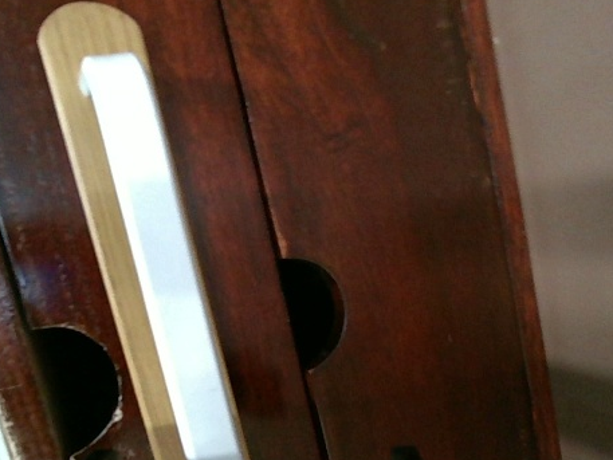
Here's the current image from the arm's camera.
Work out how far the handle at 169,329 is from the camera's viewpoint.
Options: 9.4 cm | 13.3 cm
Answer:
13.3 cm
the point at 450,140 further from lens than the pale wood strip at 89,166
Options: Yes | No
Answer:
Yes
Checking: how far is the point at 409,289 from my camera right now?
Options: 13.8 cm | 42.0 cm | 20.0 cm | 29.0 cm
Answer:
20.0 cm
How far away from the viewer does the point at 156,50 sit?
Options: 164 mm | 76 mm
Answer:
164 mm
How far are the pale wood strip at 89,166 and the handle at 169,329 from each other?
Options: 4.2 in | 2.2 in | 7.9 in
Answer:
2.2 in
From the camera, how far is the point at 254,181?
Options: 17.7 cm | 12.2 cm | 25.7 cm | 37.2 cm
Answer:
17.7 cm
